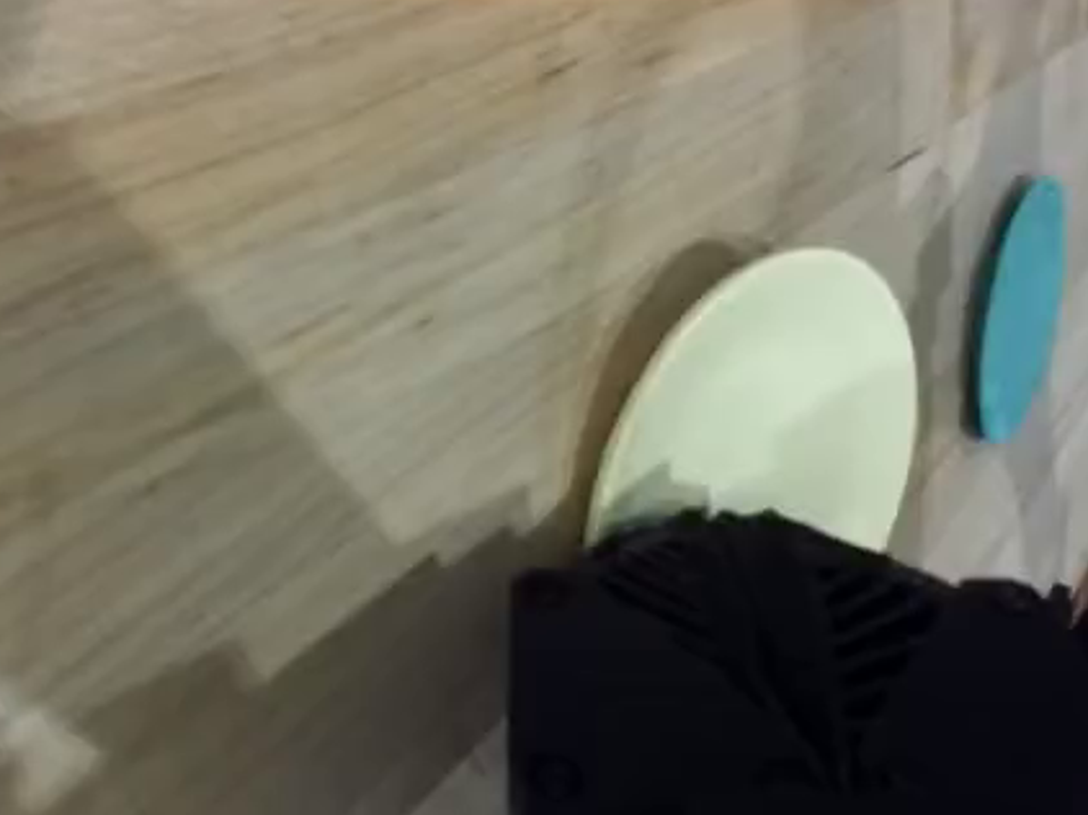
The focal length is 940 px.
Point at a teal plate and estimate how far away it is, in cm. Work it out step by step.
Location: (1024, 287)
Edges: (996, 438), (1048, 178)
Size in the image = √((1048 − 996)² + (438 − 178)²) = 265 px
True size ≈ 11.0 cm
Depth = focal length × true size ÷ size in the image = 940 × 11.0 ÷ 265 = 39.0 cm
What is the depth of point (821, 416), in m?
0.210
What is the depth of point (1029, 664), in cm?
14.7
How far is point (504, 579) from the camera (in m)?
0.174
